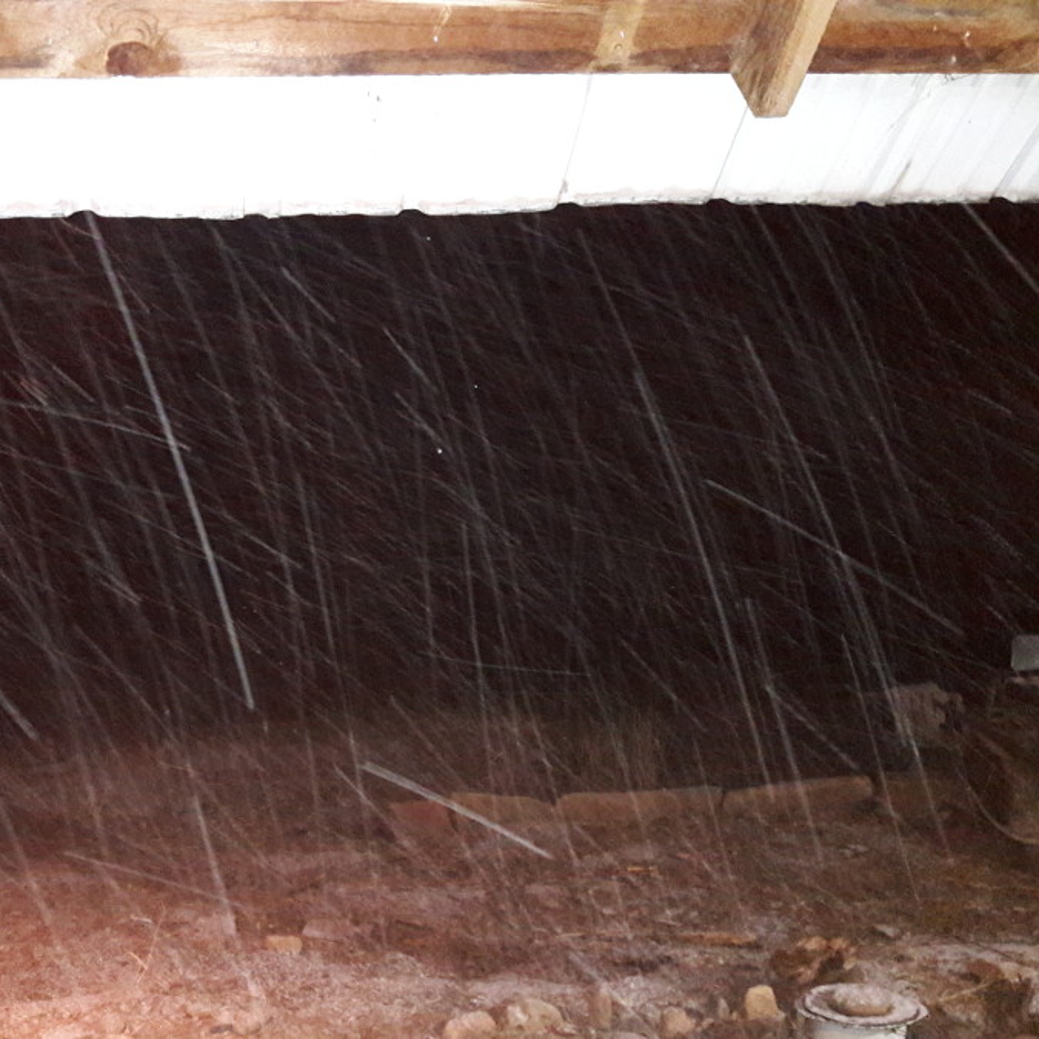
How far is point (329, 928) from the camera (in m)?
4.570
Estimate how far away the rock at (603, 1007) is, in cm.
380.0
